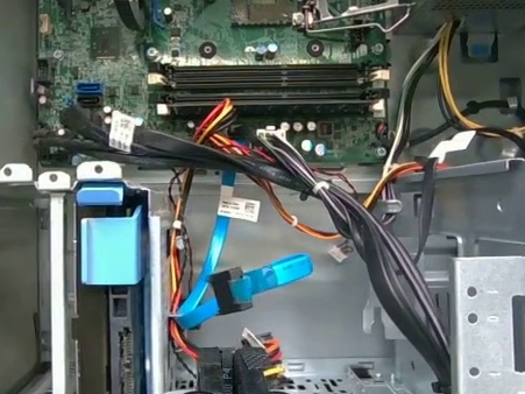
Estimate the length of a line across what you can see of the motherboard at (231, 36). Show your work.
Actual size ≈ 24.3 cm
Edges: (38, 36), (385, 36)
Size in the image = 385 - 38 = 347 px
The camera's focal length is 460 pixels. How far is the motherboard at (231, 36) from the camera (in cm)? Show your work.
Distance from the camera = focal length × actual size / size in the image = 460 × 24.3 / 347 = 32.2 cm
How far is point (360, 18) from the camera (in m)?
0.310
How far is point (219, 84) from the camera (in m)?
0.312
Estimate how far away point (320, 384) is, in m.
0.314
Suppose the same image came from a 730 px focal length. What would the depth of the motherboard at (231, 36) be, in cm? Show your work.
Distance from the camera = focal length × actual size / size in the image = 730 × 24.3 / 347 = 51.1 cm
